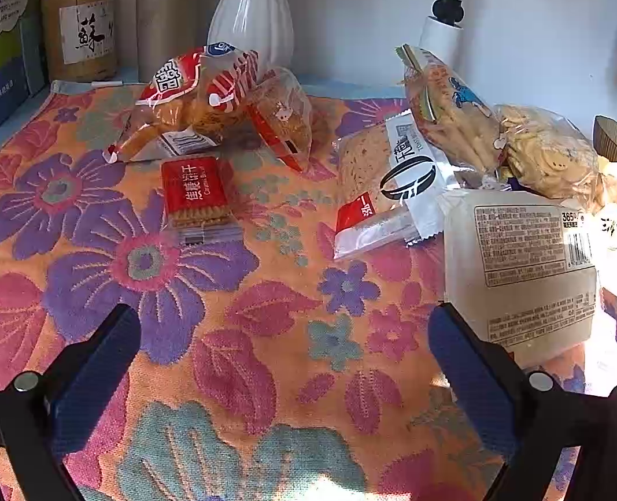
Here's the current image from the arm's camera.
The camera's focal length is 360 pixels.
Say the depth of the floral cloth at pixel (168, 347).
approximately 0.148 m
What's the camera's distance to the white flower vase?
approximately 0.283 m
Locate a red biscuit pack with one point.
(194, 197)
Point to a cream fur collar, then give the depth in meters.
cream fur collar not found
please estimate depth for point (395, 212)
approximately 0.191 m
